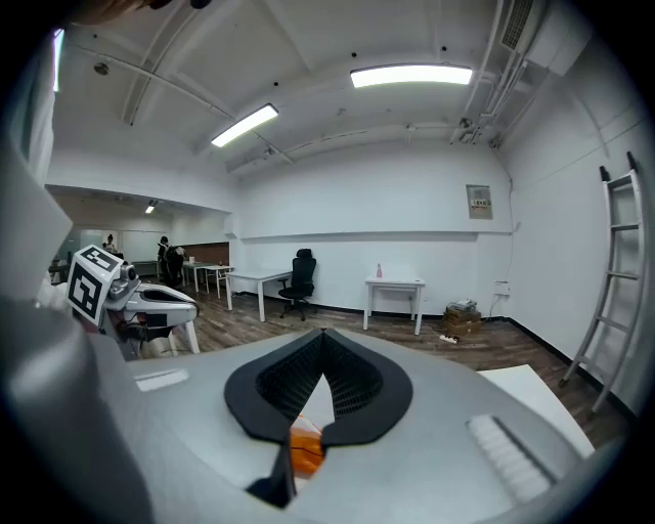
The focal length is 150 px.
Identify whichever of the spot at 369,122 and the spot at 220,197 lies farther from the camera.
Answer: Measured from the camera, the farther of the spot at 369,122 and the spot at 220,197 is the spot at 220,197.
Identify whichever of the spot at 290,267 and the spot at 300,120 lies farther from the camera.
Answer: Measured from the camera, the farther of the spot at 290,267 and the spot at 300,120 is the spot at 290,267.
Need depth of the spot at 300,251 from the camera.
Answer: The spot at 300,251 is at a depth of 268cm.
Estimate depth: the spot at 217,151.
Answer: Measured from the camera, the spot at 217,151 is 221cm away.
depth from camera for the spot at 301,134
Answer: The range from the camera to the spot at 301,134 is 208cm.
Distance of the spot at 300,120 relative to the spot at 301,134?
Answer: Measured in 3D, the distance from the spot at 301,134 to the spot at 300,120 is 32cm.
